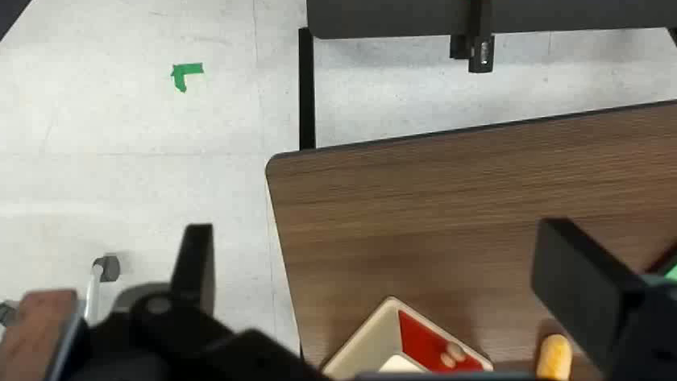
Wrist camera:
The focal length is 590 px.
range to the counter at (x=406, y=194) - 0.677 metres.
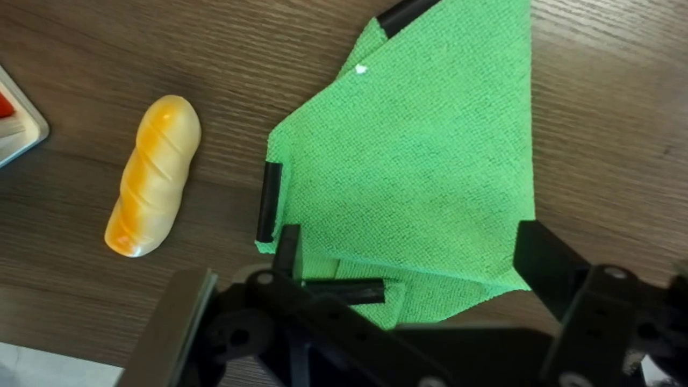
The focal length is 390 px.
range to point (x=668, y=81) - 0.216 metres.
